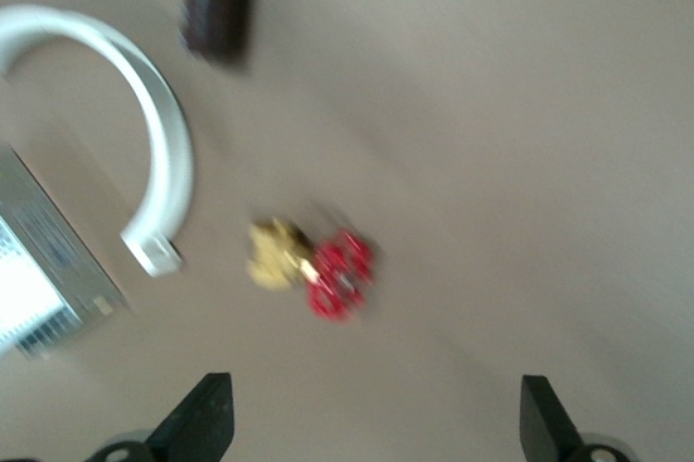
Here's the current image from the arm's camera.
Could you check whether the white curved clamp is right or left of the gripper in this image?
Left.
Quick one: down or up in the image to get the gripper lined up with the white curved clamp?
Up.
